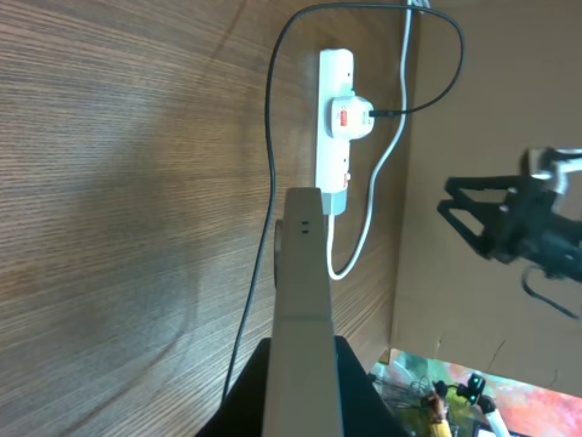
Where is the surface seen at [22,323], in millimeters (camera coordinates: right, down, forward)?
(-154, 60, 228)

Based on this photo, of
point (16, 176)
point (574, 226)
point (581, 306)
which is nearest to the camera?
point (16, 176)

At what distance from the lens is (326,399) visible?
0.218 feet

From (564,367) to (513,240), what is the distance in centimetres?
54.4

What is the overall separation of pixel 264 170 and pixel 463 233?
0.833 ft

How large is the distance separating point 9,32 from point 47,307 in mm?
153

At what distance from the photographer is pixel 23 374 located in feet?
0.76

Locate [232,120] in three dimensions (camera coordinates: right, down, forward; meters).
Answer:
(-0.052, -0.087, 0.355)

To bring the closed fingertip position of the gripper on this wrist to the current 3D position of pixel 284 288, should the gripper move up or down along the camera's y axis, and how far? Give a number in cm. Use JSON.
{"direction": "up", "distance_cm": 1.8}

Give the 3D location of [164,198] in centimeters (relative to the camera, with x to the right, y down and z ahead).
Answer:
(-9.6, -1.5, 30.2)

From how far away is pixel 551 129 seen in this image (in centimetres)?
69.1

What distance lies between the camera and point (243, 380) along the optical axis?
7.2 centimetres

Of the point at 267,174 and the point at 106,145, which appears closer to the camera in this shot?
the point at 106,145

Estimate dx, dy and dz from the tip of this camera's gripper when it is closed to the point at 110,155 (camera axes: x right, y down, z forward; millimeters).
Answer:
(-120, -75, 165)

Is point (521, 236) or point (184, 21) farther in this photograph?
point (521, 236)

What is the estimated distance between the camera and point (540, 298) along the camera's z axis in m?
0.75

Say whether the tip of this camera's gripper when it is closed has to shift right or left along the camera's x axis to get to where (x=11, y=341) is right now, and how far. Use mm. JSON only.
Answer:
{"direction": "left", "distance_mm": 159}

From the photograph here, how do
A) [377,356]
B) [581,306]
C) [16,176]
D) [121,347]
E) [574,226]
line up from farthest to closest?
[377,356] → [581,306] → [574,226] → [121,347] → [16,176]

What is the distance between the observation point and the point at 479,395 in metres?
2.31

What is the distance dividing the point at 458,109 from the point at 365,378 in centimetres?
80.8

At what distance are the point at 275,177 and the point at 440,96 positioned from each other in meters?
0.50

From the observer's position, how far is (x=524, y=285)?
0.77 metres

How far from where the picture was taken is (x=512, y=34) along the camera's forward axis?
2.278 ft

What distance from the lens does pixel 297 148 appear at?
17.98 inches

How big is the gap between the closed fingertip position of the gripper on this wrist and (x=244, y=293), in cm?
31.8

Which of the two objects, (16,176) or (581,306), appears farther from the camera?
(581,306)

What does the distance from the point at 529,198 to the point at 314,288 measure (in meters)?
0.36
